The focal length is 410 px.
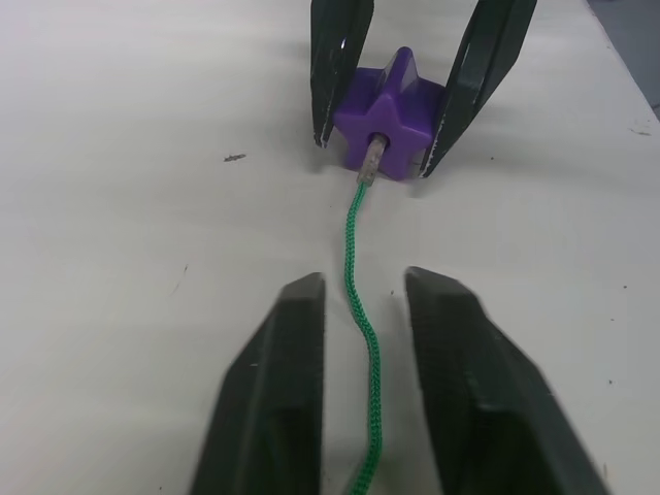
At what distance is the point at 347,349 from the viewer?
9.9 centimetres

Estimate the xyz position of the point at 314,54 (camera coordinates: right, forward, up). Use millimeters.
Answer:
(-5, 117, 56)

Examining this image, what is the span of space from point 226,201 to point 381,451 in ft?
0.279

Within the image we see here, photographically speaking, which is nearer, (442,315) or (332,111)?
(442,315)

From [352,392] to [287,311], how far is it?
0.094 feet

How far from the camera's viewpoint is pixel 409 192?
0.135 m

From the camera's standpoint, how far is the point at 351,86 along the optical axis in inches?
5.03

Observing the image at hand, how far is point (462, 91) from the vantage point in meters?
0.113

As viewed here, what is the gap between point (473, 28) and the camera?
10.9 cm

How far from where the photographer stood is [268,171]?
13.8 cm

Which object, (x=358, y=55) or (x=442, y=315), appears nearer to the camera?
(x=442, y=315)

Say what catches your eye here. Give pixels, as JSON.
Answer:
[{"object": "green lace", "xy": [351, 268]}]

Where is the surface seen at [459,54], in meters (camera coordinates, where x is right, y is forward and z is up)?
(0.036, 0.113, 0.054)

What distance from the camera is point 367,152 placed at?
0.417 ft

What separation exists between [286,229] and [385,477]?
7.1cm

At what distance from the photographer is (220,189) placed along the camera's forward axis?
13.3cm

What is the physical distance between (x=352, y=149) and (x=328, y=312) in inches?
2.19
